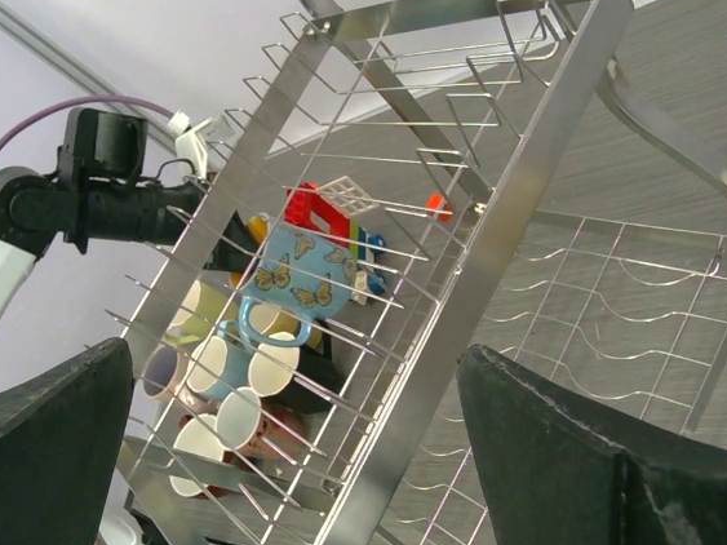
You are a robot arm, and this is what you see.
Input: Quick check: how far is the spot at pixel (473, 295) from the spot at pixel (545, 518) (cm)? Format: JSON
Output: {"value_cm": 15.8}
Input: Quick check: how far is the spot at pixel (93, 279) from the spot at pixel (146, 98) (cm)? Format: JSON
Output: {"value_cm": 36.8}
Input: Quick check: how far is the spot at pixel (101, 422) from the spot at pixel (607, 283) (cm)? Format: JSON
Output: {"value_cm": 57.3}
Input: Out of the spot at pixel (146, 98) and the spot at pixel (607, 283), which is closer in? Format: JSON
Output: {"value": "spot at pixel (607, 283)"}
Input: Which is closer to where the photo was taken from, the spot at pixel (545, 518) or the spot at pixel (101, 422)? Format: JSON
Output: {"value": "spot at pixel (545, 518)"}
